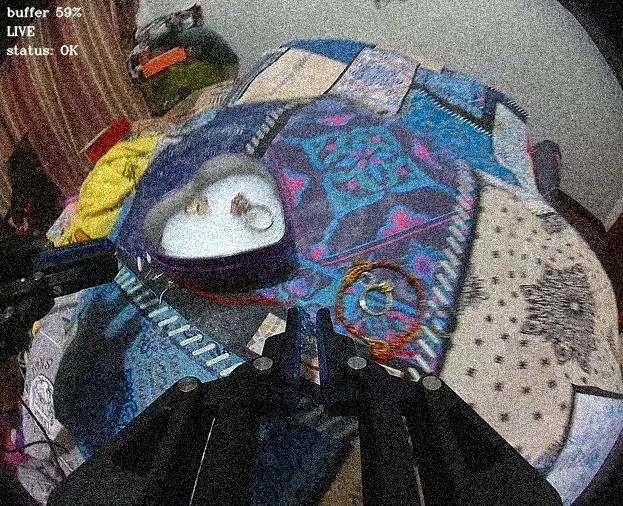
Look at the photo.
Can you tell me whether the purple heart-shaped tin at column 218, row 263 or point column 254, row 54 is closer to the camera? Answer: the purple heart-shaped tin at column 218, row 263
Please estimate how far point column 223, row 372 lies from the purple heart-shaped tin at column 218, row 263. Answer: 61 millimeters
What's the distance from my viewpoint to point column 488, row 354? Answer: 113 millimeters
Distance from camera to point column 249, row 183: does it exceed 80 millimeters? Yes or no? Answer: yes
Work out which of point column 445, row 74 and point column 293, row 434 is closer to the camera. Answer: point column 293, row 434
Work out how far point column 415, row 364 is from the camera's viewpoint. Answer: 119 millimeters
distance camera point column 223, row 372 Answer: 118 millimeters
